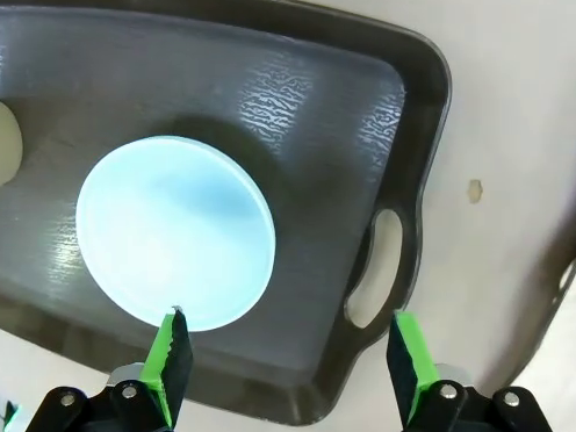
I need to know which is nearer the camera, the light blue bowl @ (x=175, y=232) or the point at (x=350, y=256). the light blue bowl @ (x=175, y=232)
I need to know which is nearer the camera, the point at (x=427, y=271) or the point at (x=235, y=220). the point at (x=235, y=220)
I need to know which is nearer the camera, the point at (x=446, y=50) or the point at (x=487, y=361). the point at (x=446, y=50)
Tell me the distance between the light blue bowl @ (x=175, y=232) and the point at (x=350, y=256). 11.4 cm
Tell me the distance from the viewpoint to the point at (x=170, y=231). 22.0 cm
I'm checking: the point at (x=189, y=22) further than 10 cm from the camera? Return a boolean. true
